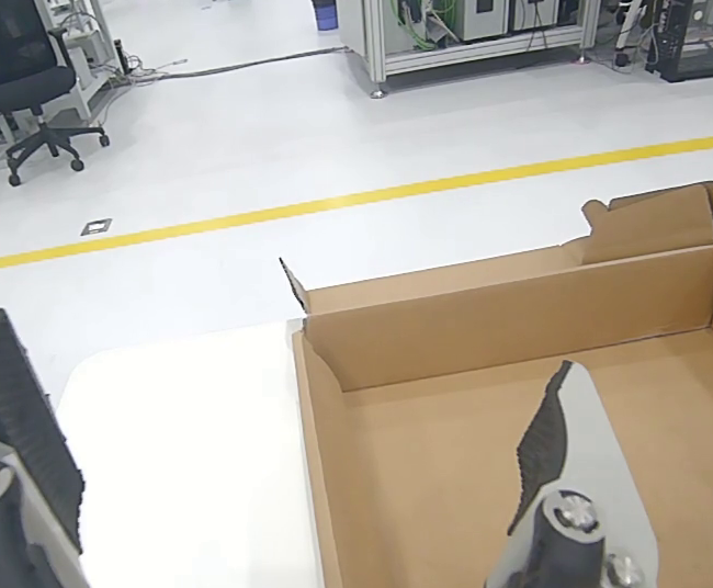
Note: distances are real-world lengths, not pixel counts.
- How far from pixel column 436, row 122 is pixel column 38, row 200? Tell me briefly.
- That's roughly 2.03 m.
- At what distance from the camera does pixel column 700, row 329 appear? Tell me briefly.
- Somewhere near 0.43 m.
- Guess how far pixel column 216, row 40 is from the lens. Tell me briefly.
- 4.46 m or so.
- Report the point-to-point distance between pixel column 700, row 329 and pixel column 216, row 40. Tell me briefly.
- About 4.81 m apart.
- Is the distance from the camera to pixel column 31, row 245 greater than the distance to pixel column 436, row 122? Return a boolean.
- False
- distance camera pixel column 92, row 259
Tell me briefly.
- 1.99 m.
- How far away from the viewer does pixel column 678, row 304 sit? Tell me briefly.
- 0.42 m, roughly.
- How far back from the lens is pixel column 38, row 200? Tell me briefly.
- It's 2.50 m away.
